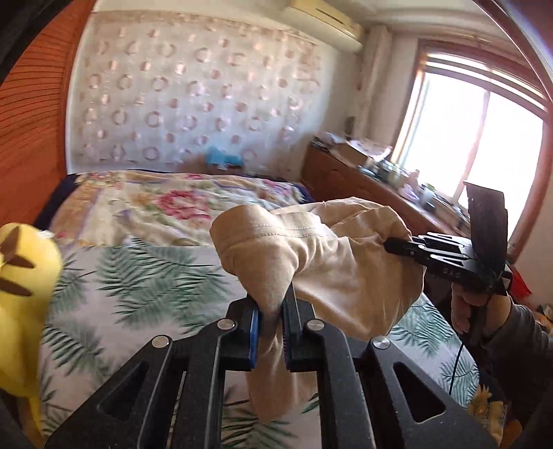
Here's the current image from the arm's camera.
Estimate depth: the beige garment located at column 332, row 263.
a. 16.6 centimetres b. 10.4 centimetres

a. 16.6 centimetres

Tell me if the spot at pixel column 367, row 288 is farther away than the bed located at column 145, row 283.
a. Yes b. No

b. No

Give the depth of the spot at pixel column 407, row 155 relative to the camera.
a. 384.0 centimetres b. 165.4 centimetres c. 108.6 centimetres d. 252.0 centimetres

b. 165.4 centimetres

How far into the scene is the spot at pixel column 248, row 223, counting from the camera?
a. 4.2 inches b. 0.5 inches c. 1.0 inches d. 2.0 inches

a. 4.2 inches

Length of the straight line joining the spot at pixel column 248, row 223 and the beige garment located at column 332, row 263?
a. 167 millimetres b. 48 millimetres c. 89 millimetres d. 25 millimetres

c. 89 millimetres

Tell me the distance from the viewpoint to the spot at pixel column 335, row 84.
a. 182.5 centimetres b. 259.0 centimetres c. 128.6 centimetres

a. 182.5 centimetres

